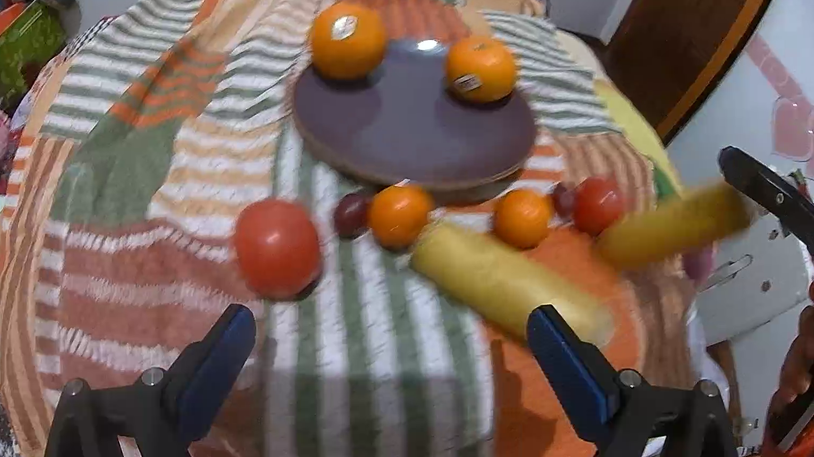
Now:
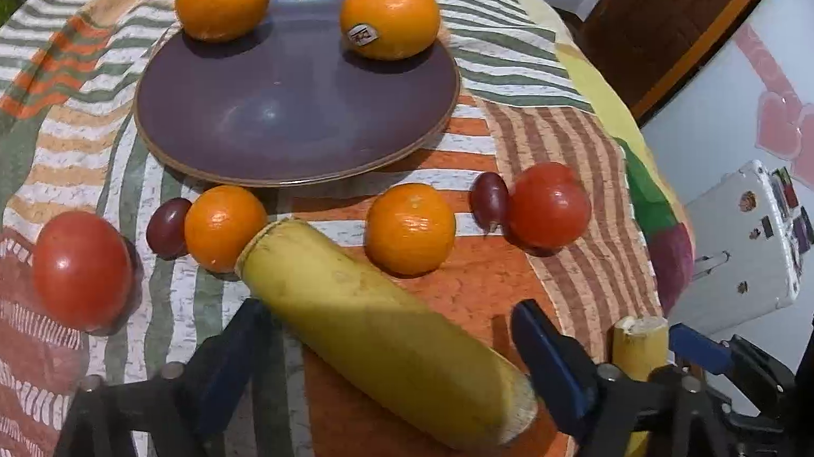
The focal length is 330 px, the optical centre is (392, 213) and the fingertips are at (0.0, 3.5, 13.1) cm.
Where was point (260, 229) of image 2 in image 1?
[434, 215]
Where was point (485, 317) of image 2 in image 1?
[574, 274]
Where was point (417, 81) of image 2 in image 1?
[508, 119]
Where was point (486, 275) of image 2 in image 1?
[569, 249]
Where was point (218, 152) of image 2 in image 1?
[378, 163]
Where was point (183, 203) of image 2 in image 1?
[361, 198]
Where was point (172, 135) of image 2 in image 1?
[340, 149]
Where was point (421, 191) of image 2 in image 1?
[531, 193]
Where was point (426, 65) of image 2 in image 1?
[510, 106]
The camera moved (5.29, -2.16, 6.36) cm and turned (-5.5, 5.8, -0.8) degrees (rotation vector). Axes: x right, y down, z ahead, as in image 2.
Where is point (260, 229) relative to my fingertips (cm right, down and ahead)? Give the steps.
Match in image 1: (434, 215)
Lens distortion: small
Corrected for the turn = (434, 215) rotated by (5.5, -5.8, 0.8) degrees = (401, 184)
Parallax in x = 401 - 260 = 141 px
Pixels from centre = 401 - 392 = 9 px
Depth = (focal length * move right - pixels from centre * move ahead) / parallax = (330 * 5.29 - 9 * 6.36) / 141 = (1745.7 - 57.24) / 141 = 1688.46 / 141 = 12.0 cm
Right of the camera ~ -5.1 cm
Down from the camera ~ 0.6 cm
Offset = (right, down, depth) - fingertips = (-5.1, 0.6, 12.0) - (0.0, 3.5, 13.1) = (-5.1, -2.9, -1.1) cm
Between the fingers? no
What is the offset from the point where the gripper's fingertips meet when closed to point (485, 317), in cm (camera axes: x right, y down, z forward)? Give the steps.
Match in image 1: (574, 274)
Lens distortion: large, but it mostly cancels out here
Corrected for the turn = (574, 274) rotated by (5.5, -5.8, 0.8) degrees = (530, 242)
Parallax in y = 242 - 317 = -75 px
Pixels from centre = 242 - 213 = 29 px
Depth = (focal length * move down - pixels from centre * move ahead) / parallax = (330 * (-2.16) - 29 * 6.36) / (-75) = (-712.8 - 184.44) / (-75) = -897.24 / (-75) = 12.0 cm
Right of the camera ~ 3.6 cm
Down from the camera ~ 4.1 cm
Offset = (right, down, depth) - fingertips = (3.6, 4.1, 12.0) - (0.0, 3.5, 13.1) = (3.6, 0.6, -1.1) cm
Between the fingers? maybe
